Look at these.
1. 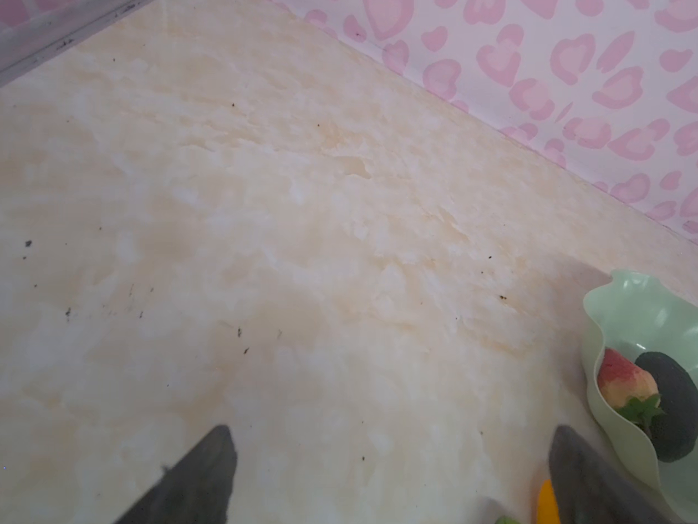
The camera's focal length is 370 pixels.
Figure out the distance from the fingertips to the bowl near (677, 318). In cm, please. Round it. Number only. 44
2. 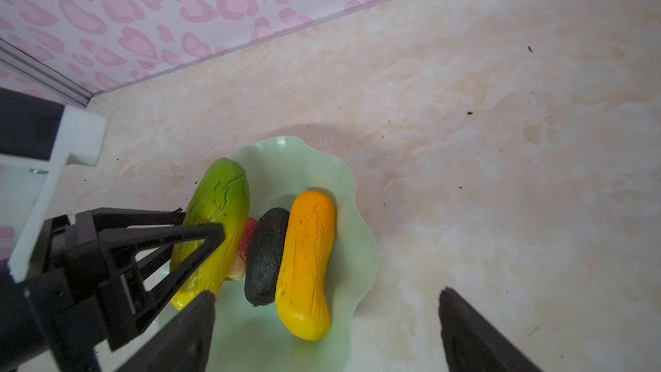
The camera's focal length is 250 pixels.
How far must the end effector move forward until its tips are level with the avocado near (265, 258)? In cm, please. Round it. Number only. 11
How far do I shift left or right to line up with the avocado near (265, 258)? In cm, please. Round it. left 5
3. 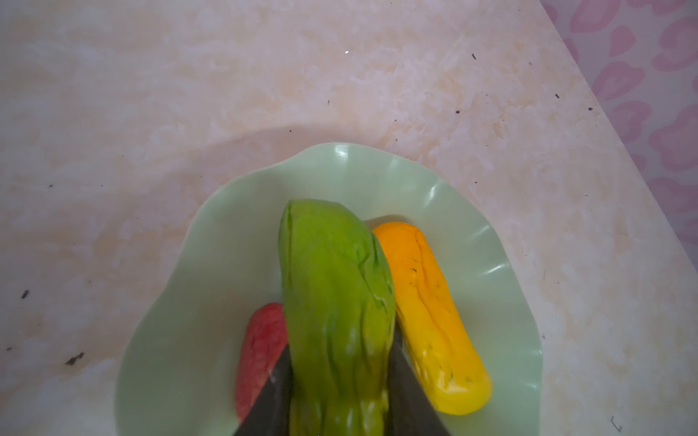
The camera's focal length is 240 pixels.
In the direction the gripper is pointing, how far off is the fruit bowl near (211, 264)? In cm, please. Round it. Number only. 4
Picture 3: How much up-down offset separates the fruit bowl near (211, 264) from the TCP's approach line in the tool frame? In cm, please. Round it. up 1
